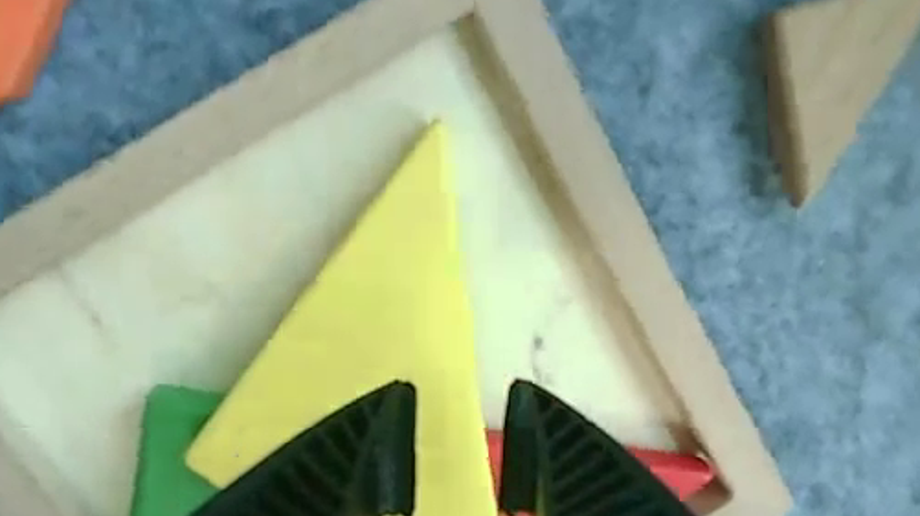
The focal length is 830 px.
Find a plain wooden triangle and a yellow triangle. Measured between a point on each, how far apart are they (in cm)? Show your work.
Plain wooden triangle: pixel (830, 59), depth ~ 13.8 cm
Yellow triangle: pixel (392, 325), depth ~ 13.5 cm
Offset in the image plane ~ 8.5 cm
Depth offset = 13.8 - 13.5 = 0.3 cm
Straight-line distance = sqrt(offset in the image plane**2 + depth offset**2) = sqrt(8.5**2 + 0.3**2) = 8.5 cm
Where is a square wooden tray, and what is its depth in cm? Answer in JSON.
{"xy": [572, 160], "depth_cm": 13.6}
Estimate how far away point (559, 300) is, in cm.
14.7
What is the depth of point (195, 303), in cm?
13.9
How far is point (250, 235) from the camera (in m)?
0.138
